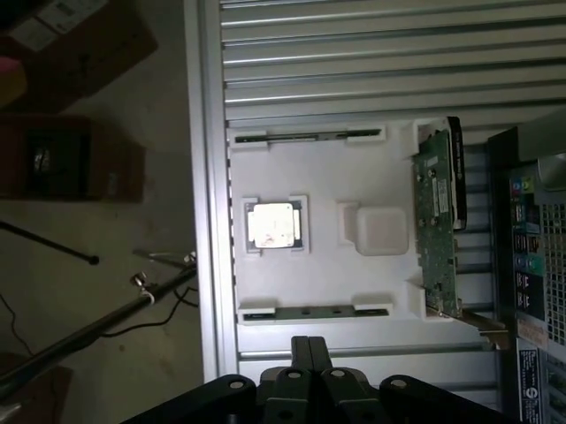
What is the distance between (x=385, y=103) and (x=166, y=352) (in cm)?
117.1

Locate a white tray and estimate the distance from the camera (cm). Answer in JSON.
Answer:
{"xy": [371, 169], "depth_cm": 33.9}

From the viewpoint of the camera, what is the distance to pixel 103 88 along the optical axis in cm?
124.8

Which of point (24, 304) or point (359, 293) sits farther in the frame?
point (24, 304)

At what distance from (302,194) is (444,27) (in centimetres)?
21.9

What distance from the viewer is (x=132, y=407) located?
1234 millimetres

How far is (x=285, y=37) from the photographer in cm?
35.3

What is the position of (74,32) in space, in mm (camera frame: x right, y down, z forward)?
(-594, -527, 985)

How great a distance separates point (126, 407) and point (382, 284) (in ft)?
4.176

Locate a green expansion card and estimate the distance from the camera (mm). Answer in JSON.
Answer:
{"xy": [435, 222], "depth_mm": 287}

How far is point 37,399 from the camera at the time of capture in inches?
45.37

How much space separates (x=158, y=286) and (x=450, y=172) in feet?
1.597

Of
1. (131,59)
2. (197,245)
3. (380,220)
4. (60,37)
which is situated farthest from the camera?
(131,59)

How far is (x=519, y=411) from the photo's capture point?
1.069 ft

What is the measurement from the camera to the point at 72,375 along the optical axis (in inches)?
49.26

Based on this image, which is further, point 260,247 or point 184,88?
point 184,88

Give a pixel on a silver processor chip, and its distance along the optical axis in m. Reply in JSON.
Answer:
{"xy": [272, 225], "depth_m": 0.332}

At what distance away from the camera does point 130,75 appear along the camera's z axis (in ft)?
4.068

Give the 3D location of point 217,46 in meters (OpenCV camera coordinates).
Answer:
(-0.066, -0.174, 0.355)

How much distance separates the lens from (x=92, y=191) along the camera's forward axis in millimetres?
915
